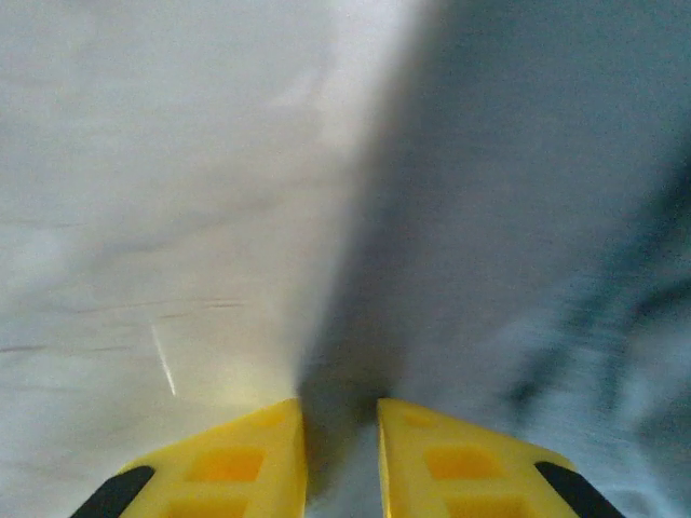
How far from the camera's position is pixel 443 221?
3.01 inches

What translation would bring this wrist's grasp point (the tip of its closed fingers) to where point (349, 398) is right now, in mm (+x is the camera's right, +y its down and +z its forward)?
(1, -4, 2)

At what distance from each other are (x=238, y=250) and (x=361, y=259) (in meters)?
0.02

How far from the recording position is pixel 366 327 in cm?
8.5

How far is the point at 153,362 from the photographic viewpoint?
76mm

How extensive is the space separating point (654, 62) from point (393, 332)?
0.218ft

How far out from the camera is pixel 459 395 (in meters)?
0.10

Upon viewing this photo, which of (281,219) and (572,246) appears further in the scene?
(572,246)

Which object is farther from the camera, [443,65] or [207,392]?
[207,392]

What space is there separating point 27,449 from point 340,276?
67mm

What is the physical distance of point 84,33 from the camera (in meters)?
0.05

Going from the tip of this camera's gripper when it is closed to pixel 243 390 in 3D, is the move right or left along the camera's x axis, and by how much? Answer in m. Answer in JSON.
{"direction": "left", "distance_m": 0.020}

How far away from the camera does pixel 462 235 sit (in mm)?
80

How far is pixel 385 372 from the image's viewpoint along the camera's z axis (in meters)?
0.09

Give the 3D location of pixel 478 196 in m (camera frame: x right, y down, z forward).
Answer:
(0.025, -0.011, 0.076)

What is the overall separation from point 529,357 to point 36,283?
3.84 inches

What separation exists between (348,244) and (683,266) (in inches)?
2.68

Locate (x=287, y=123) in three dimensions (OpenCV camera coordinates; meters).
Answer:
(-0.007, -0.019, 0.060)

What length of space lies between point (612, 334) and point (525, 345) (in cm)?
1.9

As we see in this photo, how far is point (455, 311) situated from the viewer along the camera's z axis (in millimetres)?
90

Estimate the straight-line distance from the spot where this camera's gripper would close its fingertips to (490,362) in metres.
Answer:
0.04

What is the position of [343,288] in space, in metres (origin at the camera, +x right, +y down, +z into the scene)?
(0.001, 0.005, 0.078)

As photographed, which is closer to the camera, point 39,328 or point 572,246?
point 39,328

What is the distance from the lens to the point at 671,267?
0.279ft
